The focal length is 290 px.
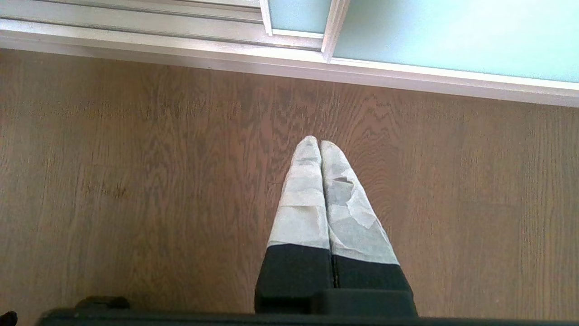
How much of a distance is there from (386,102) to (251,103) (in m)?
0.270

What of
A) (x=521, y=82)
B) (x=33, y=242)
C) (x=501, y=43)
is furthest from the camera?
(x=33, y=242)

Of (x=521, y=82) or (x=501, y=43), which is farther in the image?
(x=521, y=82)

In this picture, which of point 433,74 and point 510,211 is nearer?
point 433,74

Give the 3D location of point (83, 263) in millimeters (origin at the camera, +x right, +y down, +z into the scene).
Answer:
(-406, 193, 567)

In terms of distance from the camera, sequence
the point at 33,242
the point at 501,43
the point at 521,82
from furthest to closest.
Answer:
the point at 33,242
the point at 521,82
the point at 501,43

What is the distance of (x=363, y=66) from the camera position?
0.517 metres

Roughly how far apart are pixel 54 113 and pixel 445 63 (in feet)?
2.407

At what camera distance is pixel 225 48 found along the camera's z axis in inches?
20.49

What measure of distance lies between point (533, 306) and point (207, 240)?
0.662 m

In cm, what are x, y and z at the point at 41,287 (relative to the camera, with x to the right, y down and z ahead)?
(-48.6, 23.7, 56.5)

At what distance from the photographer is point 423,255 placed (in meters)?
0.581

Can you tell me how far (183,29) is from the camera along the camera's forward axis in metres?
0.517

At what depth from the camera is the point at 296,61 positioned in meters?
0.530

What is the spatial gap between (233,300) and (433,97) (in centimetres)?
56.7

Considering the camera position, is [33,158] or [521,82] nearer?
[521,82]

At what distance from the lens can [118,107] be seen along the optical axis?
1.900 feet

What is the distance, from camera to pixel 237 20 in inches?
20.51

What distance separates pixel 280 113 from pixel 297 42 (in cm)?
13.6

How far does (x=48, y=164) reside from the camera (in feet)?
1.879

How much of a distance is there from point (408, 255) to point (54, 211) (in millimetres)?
703

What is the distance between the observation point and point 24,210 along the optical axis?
56.9cm

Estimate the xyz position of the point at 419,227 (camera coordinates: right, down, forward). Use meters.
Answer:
(0.256, 0.125, 0.583)
